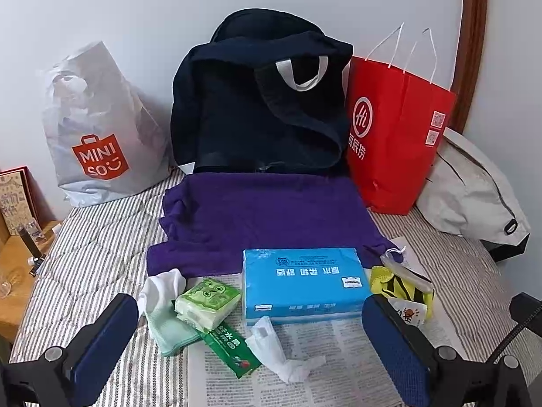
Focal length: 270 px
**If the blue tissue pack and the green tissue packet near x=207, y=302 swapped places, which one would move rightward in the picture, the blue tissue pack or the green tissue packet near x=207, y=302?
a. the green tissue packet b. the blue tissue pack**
a.

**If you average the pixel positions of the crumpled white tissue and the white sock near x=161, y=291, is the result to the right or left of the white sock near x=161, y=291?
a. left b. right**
b.

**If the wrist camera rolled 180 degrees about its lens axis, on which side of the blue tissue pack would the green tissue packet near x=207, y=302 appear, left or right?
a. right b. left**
a.

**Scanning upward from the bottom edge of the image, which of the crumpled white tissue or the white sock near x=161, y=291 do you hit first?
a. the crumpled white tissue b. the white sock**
a.

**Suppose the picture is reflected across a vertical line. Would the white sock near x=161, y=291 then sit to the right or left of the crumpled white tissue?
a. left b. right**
b.

